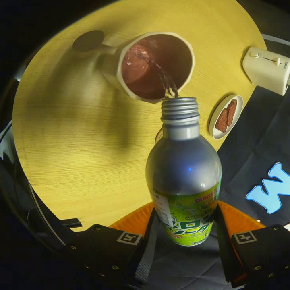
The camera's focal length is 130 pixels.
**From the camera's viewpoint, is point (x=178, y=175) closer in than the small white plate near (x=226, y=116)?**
yes

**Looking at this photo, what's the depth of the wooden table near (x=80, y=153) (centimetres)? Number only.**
25.6

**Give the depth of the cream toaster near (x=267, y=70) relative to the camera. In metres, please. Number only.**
0.201

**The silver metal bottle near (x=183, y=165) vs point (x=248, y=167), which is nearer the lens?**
silver metal bottle near (x=183, y=165)

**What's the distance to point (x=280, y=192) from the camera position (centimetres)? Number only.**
38.3

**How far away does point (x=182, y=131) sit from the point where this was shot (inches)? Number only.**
3.3

